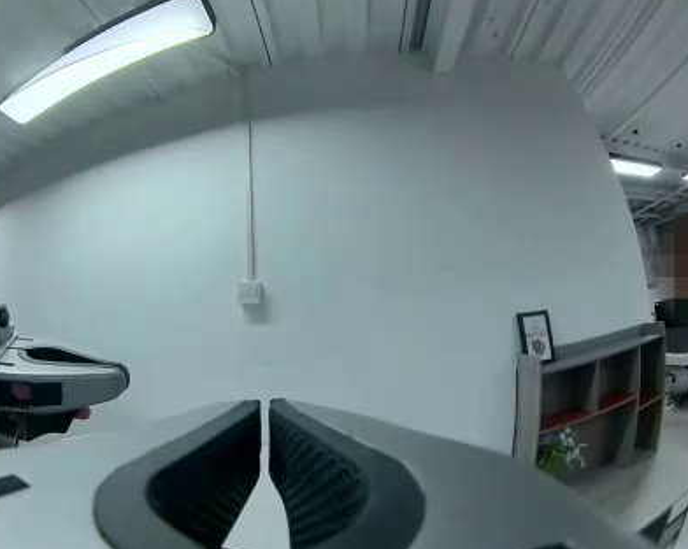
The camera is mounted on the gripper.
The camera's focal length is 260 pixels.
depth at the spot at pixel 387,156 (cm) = 111
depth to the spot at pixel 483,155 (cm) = 114
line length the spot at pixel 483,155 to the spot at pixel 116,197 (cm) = 182
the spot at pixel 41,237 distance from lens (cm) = 97
